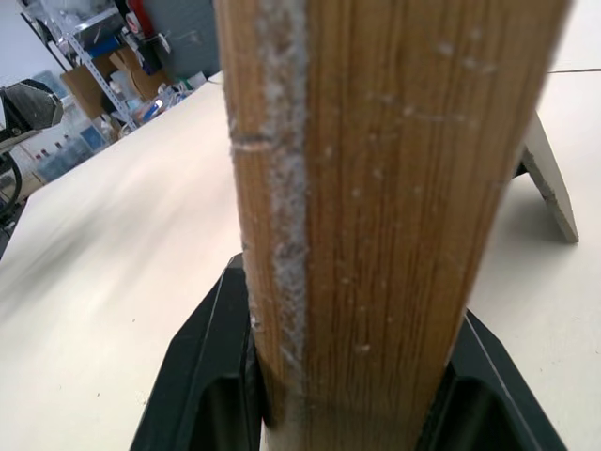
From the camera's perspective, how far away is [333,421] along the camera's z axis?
61 mm

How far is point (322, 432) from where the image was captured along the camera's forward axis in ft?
0.206

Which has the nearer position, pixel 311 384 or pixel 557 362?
pixel 311 384

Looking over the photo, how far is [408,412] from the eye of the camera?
61mm

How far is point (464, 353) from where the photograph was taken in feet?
0.202

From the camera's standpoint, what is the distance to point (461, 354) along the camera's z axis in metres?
0.061

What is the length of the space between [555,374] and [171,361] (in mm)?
111

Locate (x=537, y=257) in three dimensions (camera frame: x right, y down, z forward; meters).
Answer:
(0.091, 0.012, 0.138)

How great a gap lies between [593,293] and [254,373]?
0.121m

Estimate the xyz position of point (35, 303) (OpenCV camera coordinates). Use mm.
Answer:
(-219, 66, 308)

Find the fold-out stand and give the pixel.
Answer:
(550, 187)

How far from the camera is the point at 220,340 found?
62 mm

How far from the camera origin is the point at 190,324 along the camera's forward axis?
0.218 ft

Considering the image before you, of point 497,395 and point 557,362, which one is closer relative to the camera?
point 497,395

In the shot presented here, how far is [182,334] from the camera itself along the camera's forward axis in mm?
65

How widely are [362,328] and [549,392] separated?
0.090m

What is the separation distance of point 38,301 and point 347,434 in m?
0.336
